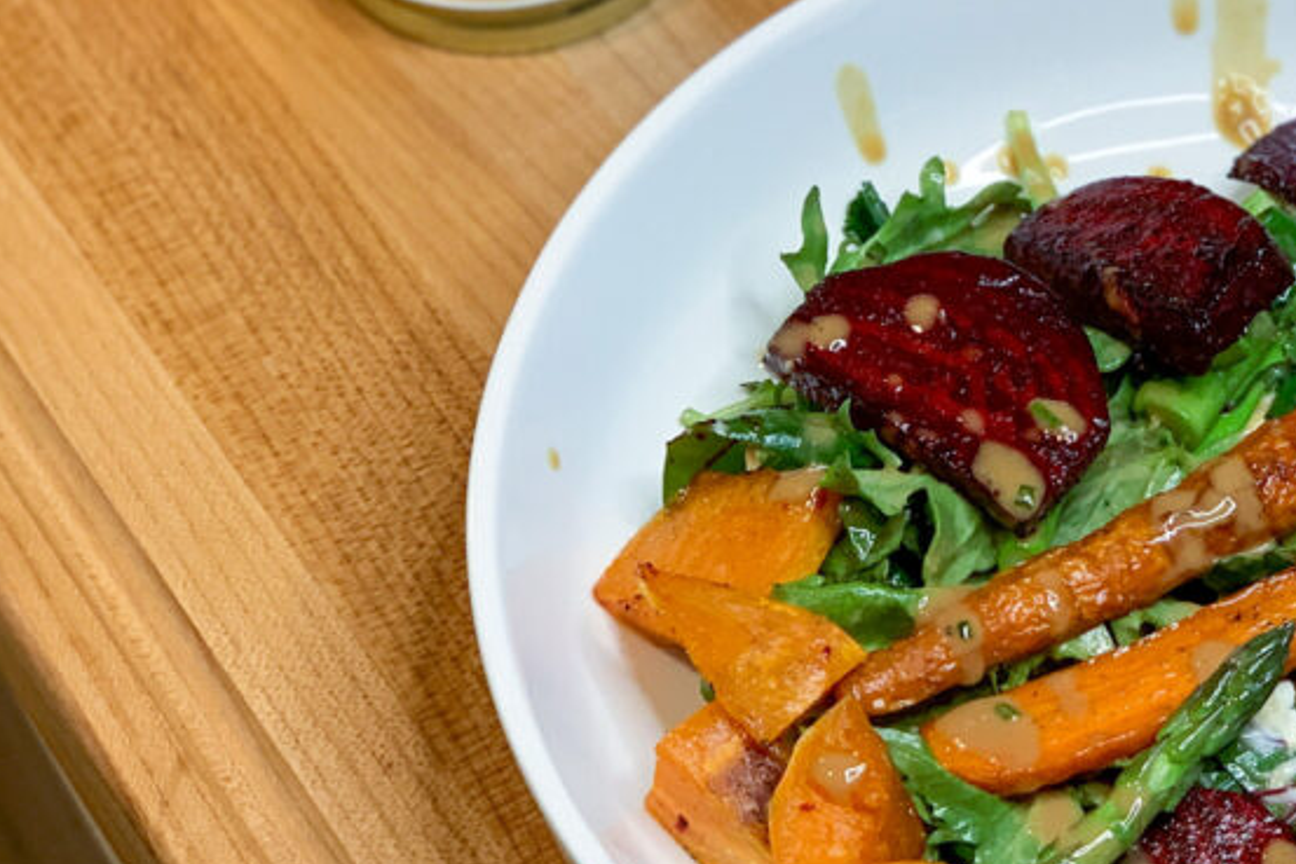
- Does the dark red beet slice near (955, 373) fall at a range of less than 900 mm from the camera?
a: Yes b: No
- a
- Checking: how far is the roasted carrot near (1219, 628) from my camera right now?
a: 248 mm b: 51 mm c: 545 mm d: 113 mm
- c
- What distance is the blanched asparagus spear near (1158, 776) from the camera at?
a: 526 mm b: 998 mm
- a
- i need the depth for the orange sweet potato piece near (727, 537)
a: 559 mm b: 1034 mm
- a
